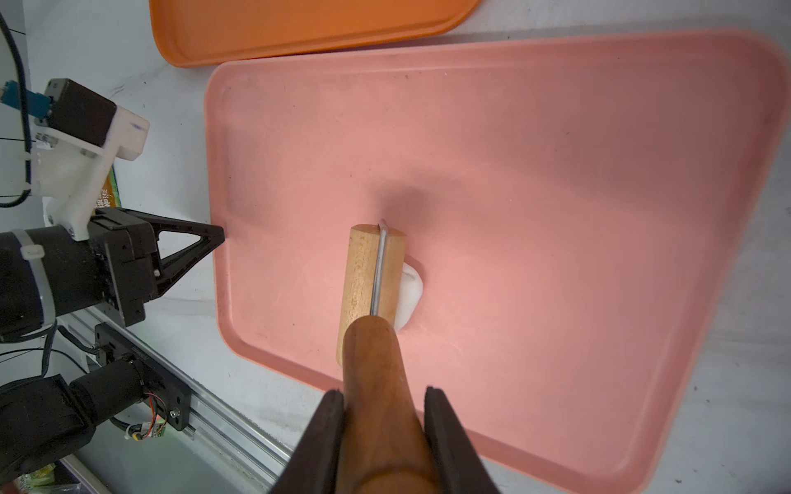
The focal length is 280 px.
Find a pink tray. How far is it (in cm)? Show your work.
Location: (556, 150)
Opposite edges: (494, 43), (518, 471)
Size in the image = √((518 - 494)² + (471 - 43)²) = 429 px
True size ≈ 28.9 cm
Depth = focal length · true size / size in the image = 280 · 28.9 / 429 = 18.9 cm
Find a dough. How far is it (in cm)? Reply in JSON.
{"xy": [409, 290], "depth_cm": 20.6}
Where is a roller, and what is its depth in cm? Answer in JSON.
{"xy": [361, 278], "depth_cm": 17.2}
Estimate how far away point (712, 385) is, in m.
0.167
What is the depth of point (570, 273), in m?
0.182
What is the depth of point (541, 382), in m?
0.202
